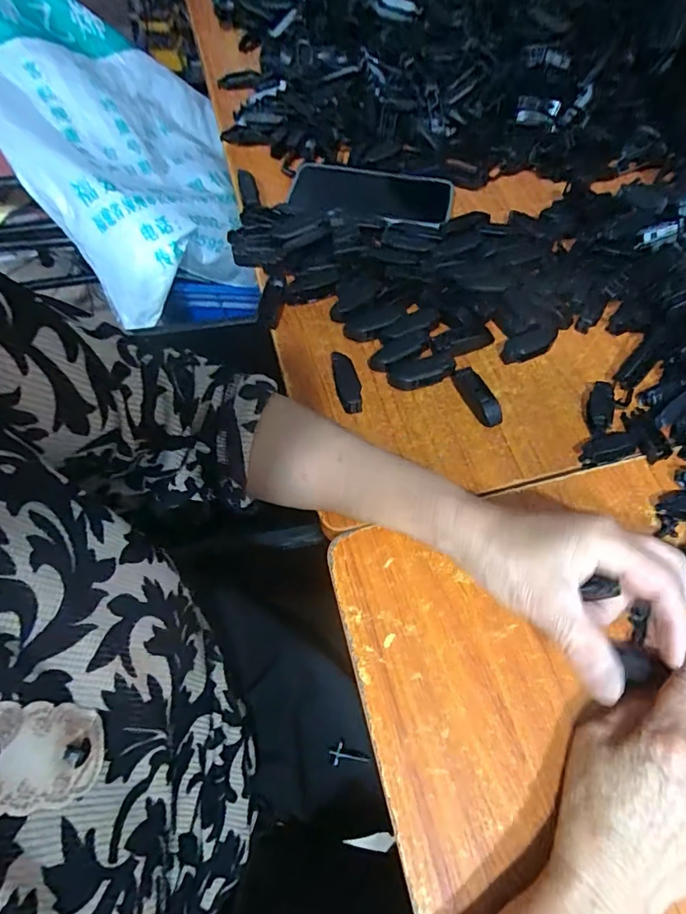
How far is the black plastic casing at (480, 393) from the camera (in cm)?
39.7
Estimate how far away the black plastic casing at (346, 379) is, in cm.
39.3
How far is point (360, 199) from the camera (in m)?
0.49
